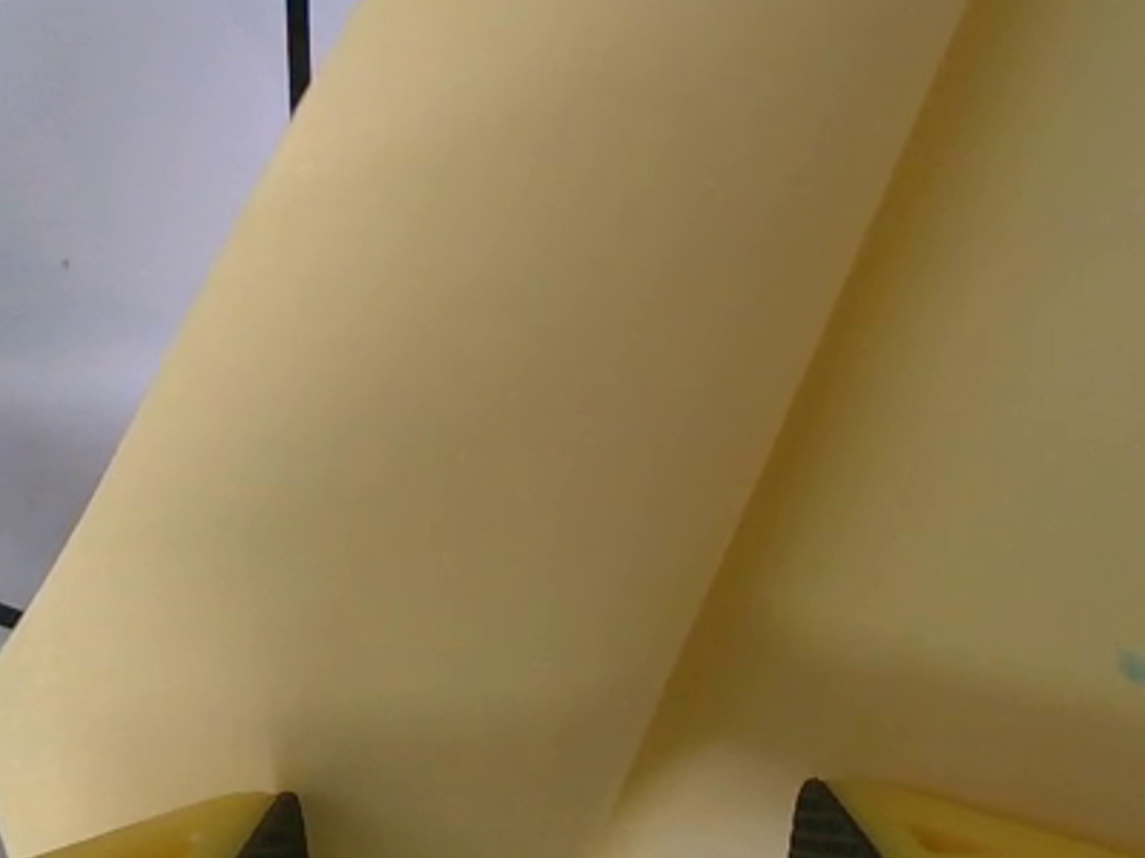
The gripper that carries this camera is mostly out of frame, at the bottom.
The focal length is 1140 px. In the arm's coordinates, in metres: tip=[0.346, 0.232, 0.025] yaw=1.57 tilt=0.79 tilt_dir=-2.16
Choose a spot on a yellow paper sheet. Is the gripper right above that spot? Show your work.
Yellow paper sheet: pixel (391, 561)
Going straight down, the gripper lands at: (554, 845)
Error right in the image ≈ -0.011 m
Error up in the image ≈ 0.024 m
Image right, in the arm's axes = (cos(yaw), sin(yaw)) = (cos(1.57), sin(1.57)) = (0.001, 1.000)
Image up, in the arm's axes = (-sin(yaw), cos(yaw)) = (-1.000, 0.001)
Move = error right * image right + error up * image up = -0.011 * (0.001, 1.000) + 0.024 * (-1.000, 0.001) = (-0.024, -0.011) m
Goal = tip + move = (0.346, 0.232) + (-0.024, -0.011) = (0.322, 0.221) m
Distance to move = sqrt((-0.024)^2 + (-0.011)^2) = 0.026 m
Lined up (within 0.02 m)? 0.026 >= 0.02, so no
